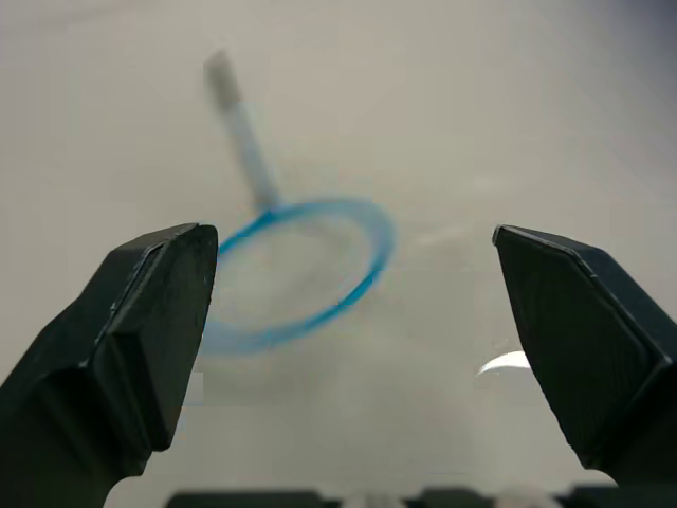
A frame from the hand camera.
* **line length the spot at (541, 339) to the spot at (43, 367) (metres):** 0.08
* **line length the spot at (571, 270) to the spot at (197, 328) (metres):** 0.07
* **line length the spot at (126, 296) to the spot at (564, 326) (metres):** 0.07
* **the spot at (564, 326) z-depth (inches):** 3
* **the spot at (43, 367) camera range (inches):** 2
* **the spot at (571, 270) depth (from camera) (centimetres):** 7
